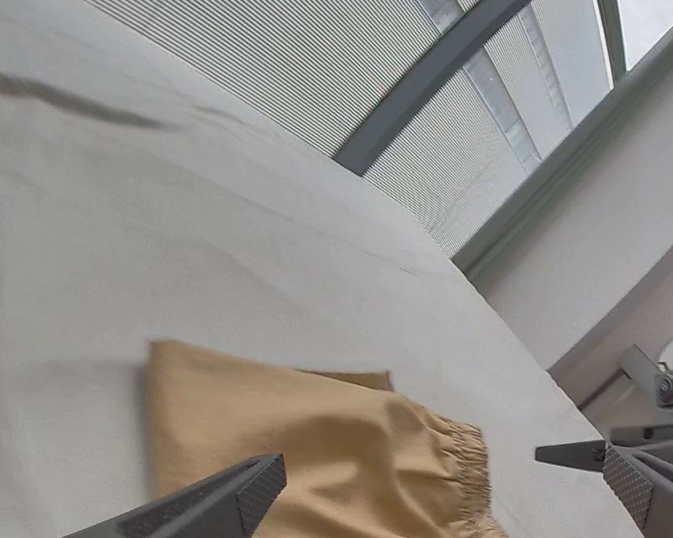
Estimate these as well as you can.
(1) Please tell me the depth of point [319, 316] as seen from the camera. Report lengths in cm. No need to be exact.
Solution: about 38 cm
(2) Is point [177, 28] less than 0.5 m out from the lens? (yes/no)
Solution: no
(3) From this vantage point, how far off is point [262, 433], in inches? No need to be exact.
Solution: about 7 in
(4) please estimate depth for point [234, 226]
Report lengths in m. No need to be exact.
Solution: about 0.41 m
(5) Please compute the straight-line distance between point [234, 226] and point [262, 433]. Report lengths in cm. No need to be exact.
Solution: about 28 cm
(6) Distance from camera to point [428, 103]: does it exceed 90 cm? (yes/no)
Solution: yes
